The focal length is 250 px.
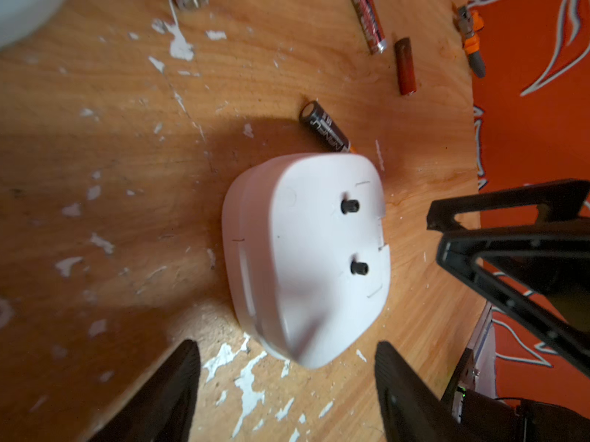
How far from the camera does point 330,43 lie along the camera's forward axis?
0.575ft

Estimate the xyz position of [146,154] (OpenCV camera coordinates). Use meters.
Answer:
(-0.059, -0.025, 0.096)

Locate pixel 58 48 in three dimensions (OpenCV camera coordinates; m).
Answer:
(-0.077, -0.053, 0.078)

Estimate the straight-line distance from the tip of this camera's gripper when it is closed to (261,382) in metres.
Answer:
0.053

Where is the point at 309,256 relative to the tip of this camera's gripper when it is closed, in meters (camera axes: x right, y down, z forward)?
(0.008, -0.034, 0.009)

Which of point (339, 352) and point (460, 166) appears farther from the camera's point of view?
point (460, 166)

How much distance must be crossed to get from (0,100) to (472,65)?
0.594 m

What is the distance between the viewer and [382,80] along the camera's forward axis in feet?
0.751

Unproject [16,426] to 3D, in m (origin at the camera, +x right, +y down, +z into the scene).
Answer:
(-0.082, 0.057, 0.073)

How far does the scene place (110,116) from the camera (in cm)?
8.7

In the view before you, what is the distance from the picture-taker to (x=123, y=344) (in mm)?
91

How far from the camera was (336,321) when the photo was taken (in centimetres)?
11.7

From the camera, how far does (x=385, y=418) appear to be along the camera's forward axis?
9.0 centimetres

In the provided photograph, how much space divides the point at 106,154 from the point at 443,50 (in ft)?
1.416

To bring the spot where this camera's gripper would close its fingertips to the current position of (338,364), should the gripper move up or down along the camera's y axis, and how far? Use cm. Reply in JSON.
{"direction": "down", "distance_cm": 4.9}

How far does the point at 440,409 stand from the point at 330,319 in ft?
0.172

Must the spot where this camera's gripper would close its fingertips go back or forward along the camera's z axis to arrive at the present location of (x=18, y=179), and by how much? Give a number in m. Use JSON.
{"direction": "back", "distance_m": 0.024}

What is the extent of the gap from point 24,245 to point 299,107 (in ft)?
0.454

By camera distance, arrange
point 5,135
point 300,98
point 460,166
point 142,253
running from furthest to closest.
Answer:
1. point 460,166
2. point 300,98
3. point 142,253
4. point 5,135

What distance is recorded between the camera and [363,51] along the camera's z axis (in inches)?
8.07

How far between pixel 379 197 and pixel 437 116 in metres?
0.260

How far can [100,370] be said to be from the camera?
87 mm

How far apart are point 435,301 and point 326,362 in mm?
267

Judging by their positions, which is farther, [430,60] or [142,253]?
[430,60]

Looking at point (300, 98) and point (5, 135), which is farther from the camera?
point (300, 98)

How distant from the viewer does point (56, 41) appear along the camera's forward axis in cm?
7.7

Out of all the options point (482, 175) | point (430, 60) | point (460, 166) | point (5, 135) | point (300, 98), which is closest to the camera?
point (5, 135)
